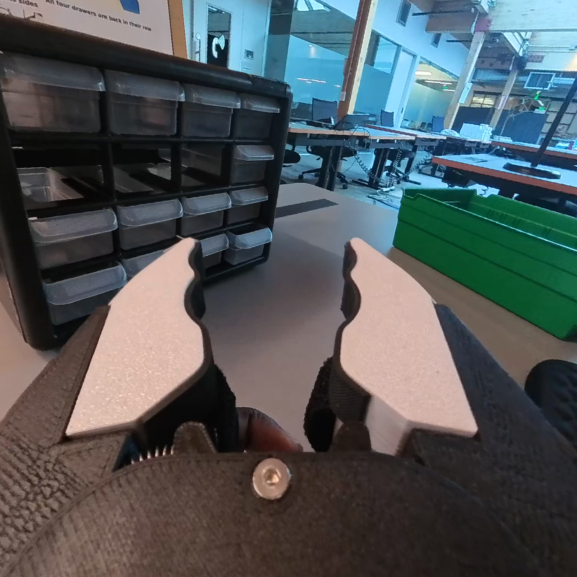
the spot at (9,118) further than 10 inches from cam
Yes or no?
no
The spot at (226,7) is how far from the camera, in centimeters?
about 421.9 centimeters
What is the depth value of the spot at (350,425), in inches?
about 2.5 inches
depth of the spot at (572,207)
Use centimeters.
about 177.7 centimeters
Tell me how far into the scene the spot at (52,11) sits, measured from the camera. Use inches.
about 11.5 inches
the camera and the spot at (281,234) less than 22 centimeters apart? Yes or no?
no
